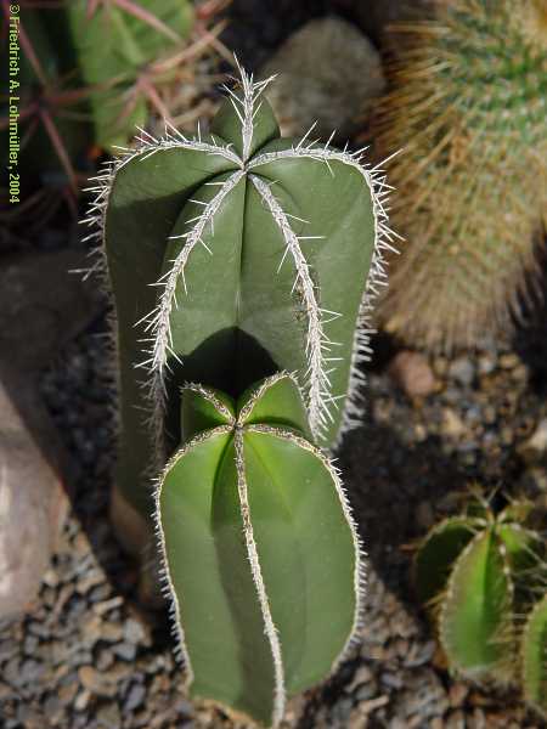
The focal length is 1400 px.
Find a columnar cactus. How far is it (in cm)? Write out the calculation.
Position in the image: (233, 325)
Opposite edges: (243, 72), (258, 718)
Apparent size = sqrt((258 - 243)^2 + (718 - 72)^2) = 646 px
Actual size: about 23.0 cm
Depth = focal length * actual size / apparent size = 1400 * 23.0 / 646 = 49.8 cm
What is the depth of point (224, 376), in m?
0.524
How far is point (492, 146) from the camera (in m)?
0.661
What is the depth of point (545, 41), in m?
0.631
